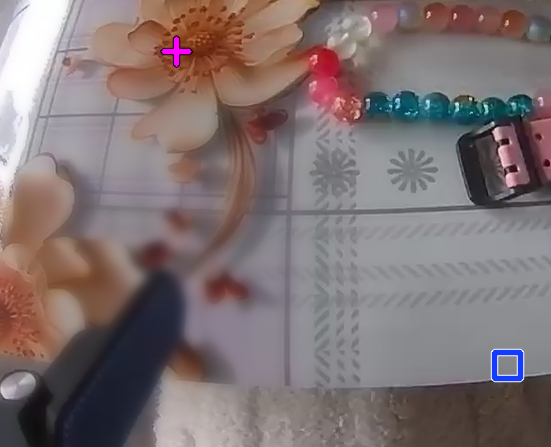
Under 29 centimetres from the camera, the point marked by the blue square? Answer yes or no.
Yes

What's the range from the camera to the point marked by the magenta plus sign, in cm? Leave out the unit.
18.3

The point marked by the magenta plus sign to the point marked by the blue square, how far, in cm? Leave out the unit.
15.1

